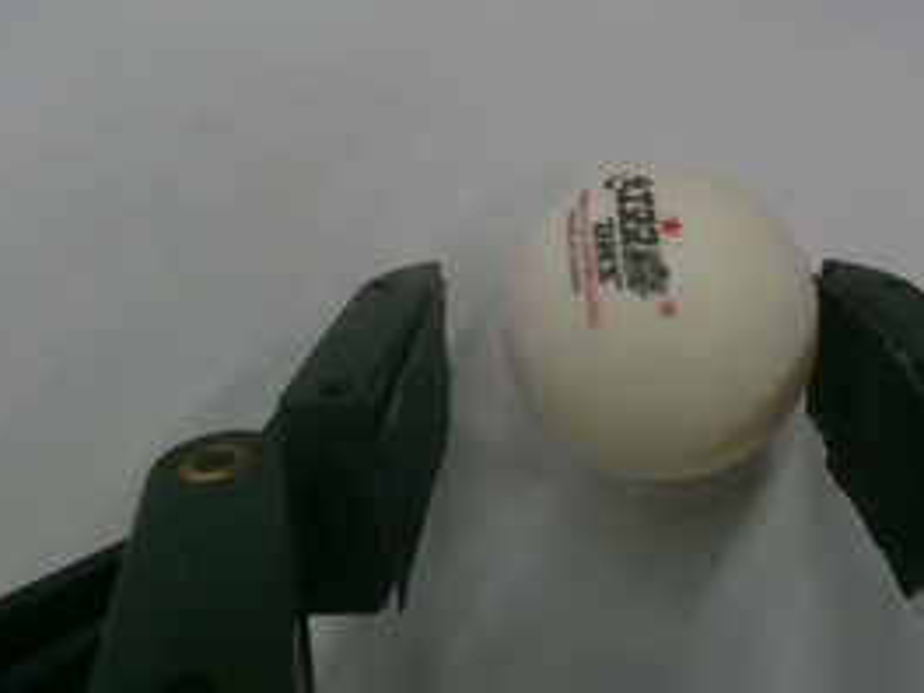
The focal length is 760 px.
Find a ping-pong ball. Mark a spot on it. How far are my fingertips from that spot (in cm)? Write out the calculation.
Where the fingertips would meet: at (621, 323), depth ≈ 11.4 cm
Ping-pong ball: at (663, 313), depth ≈ 8.1 cm
Ahead = object depth − fingertip depth = 8.1 − 11.4 = -3.3 cm
Right of the fingertips ≈ 0.2 cm
Down from the fingertips ≈ -0.3 cm
Distance = √(ahead² + right² + down²) = √((-3.3)² + 0.2² + (-0.3)²) = 3.3 cm
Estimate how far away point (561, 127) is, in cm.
14.2
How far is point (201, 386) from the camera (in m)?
0.11
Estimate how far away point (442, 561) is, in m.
0.10
